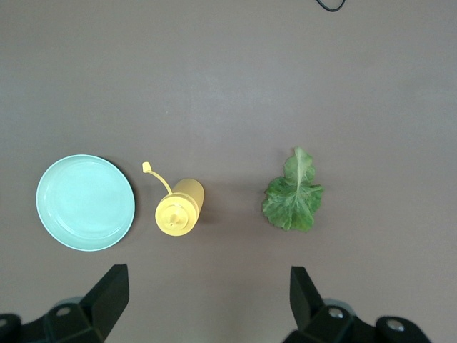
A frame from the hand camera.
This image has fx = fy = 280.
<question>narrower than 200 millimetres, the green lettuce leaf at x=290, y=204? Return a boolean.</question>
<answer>true</answer>
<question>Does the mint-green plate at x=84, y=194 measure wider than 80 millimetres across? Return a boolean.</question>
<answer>true</answer>
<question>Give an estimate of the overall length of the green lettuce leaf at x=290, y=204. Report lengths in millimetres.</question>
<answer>around 158 millimetres</answer>
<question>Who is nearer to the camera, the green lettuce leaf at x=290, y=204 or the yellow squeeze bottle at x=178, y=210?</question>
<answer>the yellow squeeze bottle</answer>
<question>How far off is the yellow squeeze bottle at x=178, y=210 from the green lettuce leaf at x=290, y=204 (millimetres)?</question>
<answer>around 252 millimetres</answer>
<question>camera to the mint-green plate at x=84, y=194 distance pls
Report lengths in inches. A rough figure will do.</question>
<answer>around 22 inches</answer>
